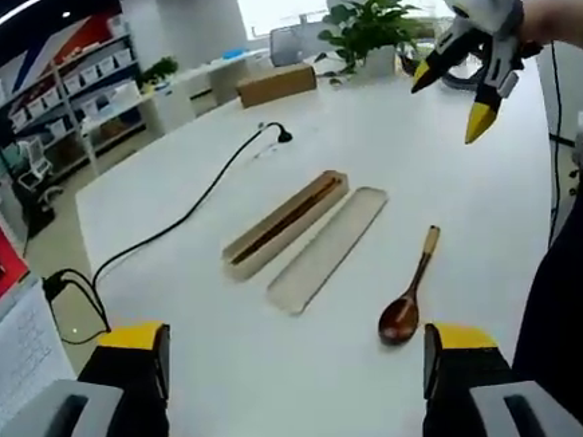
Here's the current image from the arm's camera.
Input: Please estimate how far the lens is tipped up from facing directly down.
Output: 51 degrees.
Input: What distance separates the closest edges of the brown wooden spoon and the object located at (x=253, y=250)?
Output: 151 mm.
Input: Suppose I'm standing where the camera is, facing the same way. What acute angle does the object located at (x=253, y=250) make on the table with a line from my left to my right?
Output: 43 degrees.
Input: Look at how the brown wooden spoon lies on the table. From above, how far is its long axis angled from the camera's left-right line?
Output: 50 degrees.
